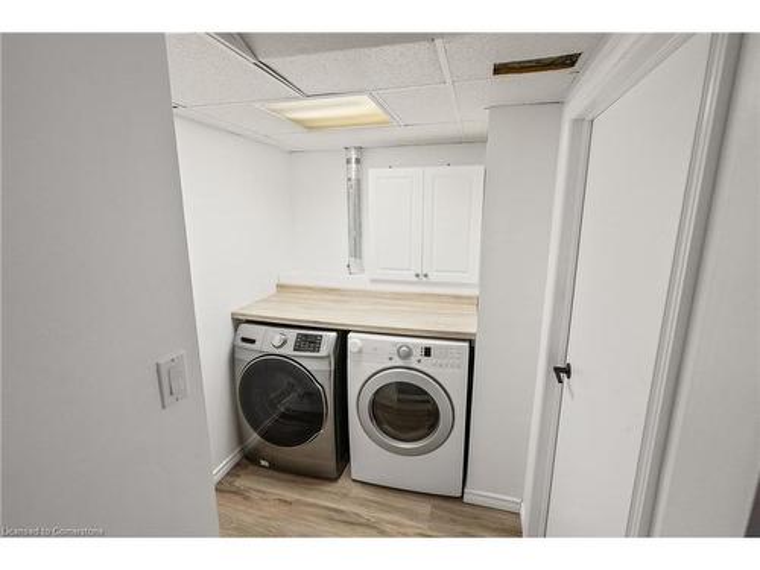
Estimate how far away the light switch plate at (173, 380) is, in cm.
69.8
